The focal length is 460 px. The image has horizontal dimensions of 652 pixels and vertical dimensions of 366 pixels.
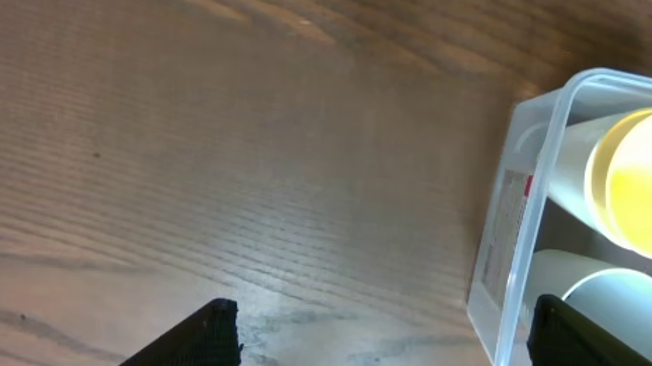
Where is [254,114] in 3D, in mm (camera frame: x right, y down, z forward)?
(-48, -48, 319)

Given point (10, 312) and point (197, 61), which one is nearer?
point (197, 61)

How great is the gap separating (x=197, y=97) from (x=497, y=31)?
21.4 centimetres

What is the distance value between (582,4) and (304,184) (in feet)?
0.777

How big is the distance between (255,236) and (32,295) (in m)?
0.157

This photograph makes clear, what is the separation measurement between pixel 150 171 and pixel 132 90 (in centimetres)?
5.6

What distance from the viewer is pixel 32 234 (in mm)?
333

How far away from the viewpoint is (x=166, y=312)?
33.6cm

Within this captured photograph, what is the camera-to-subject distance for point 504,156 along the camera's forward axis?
0.314 meters

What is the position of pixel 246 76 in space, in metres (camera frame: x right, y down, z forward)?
(-0.054, -0.073, 0.316)

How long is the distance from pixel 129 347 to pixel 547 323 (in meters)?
0.324

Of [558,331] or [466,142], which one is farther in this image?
[466,142]

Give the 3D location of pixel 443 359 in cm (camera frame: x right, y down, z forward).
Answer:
(8.7, 13.0, 33.4)

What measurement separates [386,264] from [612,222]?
155 millimetres

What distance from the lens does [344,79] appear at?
31.4cm

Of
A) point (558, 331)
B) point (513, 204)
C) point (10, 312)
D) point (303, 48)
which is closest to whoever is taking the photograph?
point (558, 331)

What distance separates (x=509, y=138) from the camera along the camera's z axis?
1.020 feet

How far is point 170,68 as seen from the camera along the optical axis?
31.7 cm

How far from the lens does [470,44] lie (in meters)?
0.308

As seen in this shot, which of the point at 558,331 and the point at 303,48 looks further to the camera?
the point at 303,48

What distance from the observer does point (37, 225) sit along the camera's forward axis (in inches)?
13.08

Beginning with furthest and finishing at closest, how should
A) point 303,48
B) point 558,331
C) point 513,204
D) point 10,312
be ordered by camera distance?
point 10,312 > point 303,48 > point 513,204 > point 558,331

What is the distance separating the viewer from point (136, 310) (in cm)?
33.7
